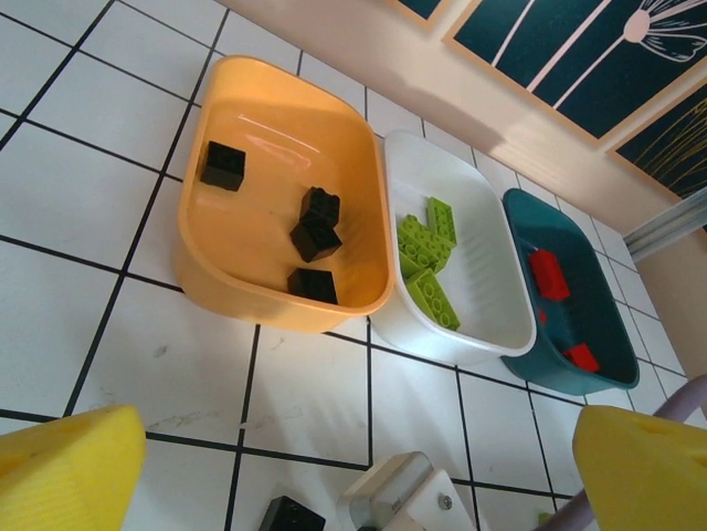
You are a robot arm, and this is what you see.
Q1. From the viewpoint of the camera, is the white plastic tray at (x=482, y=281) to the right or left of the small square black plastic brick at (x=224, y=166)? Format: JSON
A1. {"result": "right"}

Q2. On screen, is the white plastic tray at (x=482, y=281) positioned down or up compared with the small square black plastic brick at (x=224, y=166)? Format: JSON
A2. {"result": "down"}

